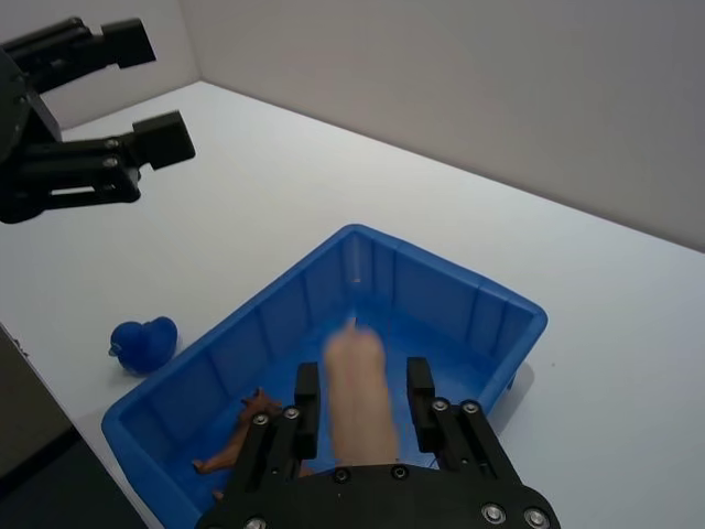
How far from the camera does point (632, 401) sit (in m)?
0.320

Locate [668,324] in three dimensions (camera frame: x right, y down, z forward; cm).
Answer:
(27.1, 5.1, 36.6)

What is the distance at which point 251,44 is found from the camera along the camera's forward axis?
0.712 metres

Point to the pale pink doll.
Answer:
[357,389]

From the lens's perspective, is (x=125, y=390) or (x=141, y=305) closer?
(x=125, y=390)

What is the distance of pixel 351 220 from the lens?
1.645ft

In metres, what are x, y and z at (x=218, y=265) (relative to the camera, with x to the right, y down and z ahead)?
(-0.141, 0.000, 0.464)

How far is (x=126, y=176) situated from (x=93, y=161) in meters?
0.012

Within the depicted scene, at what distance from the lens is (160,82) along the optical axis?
80.4 cm

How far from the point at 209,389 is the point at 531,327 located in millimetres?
227

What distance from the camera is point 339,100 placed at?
2.147ft

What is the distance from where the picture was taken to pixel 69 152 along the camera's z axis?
0.158m

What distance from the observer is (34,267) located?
1.570 ft

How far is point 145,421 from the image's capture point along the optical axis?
0.274 meters

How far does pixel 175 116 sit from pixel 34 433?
1076mm

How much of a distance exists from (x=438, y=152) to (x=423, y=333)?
30.2cm

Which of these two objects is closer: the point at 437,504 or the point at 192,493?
the point at 437,504

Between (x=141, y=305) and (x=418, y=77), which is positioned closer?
(x=141, y=305)
